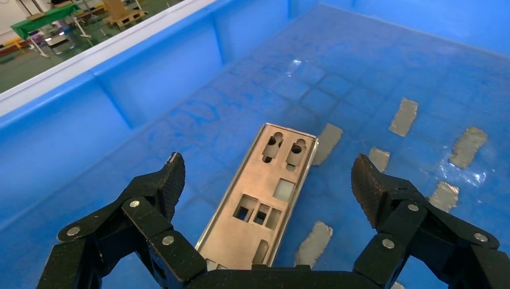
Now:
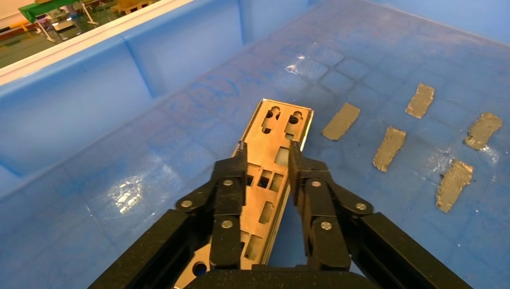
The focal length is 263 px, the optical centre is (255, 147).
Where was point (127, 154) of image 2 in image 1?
[105, 191]
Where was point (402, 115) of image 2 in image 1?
[386, 134]
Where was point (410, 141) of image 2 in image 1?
[394, 162]
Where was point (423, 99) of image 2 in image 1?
[406, 115]
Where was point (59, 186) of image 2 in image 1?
[35, 230]
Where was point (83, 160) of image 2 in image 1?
[60, 200]
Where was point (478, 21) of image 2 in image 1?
[459, 29]
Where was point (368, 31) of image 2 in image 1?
[350, 44]
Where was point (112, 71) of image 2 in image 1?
[85, 108]
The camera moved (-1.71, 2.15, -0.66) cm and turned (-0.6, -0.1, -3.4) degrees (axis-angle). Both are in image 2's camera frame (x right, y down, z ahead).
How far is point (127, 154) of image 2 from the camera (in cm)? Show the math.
In image 1: (105, 191)
Lens distortion: small
Corrected for the turn = (105, 191) rotated by (0.6, 0.1, 3.4) degrees = (104, 179)
Parallax in y = 179 - 154 = 25 px
Pixels from centre = 179 - 147 = 32 px
Depth = (focal length * move down - pixels from centre * move ahead) / parallax = (263 * 2.15 - 32 * (-0.66)) / 25 = (565.45 - (-21.12)) / 25 = 586.57 / 25 = 23.5 cm
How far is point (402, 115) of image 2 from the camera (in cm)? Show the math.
In image 1: (386, 134)
Lens distortion: small
Corrected for the turn = (386, 134) rotated by (0.6, 0.1, 3.4) degrees = (387, 139)
Parallax in y = 139 - 115 = 24 px
Pixels from centre = 139 - 147 = -8 px
Depth = (focal length * move down - pixels from centre * move ahead) / parallax = (263 * 2.15 - (-8) * (-0.66)) / 24 = (565.45 - 5.28) / 24 = 560.17 / 24 = 23.3 cm
